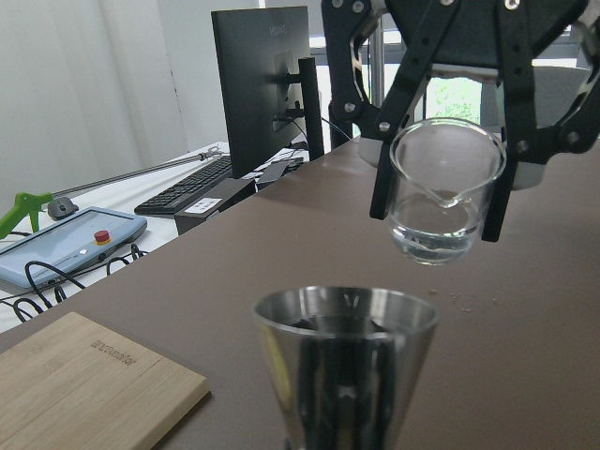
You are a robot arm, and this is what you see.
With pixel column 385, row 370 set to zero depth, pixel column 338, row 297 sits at 37 millimetres.
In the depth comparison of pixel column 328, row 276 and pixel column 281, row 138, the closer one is pixel column 328, row 276.
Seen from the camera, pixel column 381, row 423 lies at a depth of 99 millimetres.
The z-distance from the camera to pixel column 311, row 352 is 91 millimetres.
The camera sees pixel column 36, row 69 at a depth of 2305 millimetres.
